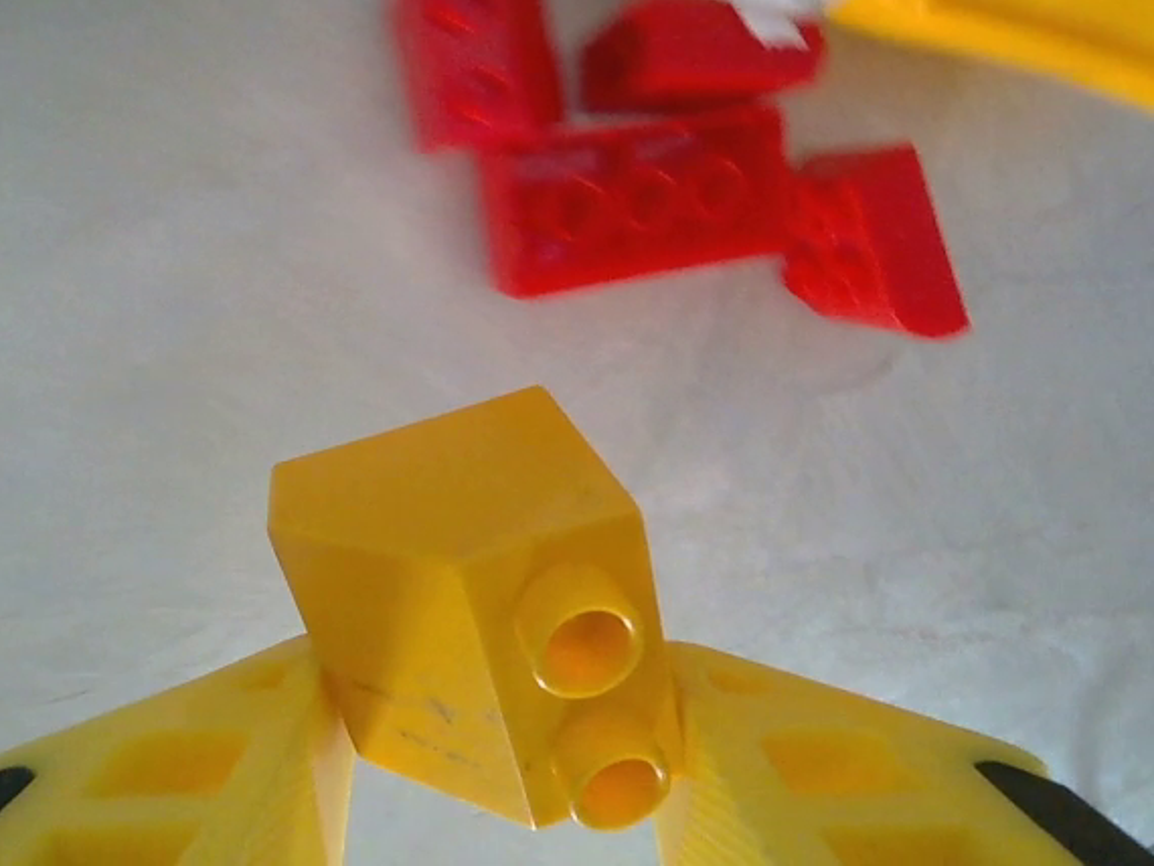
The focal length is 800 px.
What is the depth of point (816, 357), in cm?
21.1
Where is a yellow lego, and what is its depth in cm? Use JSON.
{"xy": [462, 553], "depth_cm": 6.7}
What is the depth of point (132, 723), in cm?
7.0
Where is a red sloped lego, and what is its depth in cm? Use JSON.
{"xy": [476, 51], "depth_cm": 14.1}
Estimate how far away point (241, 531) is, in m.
0.176
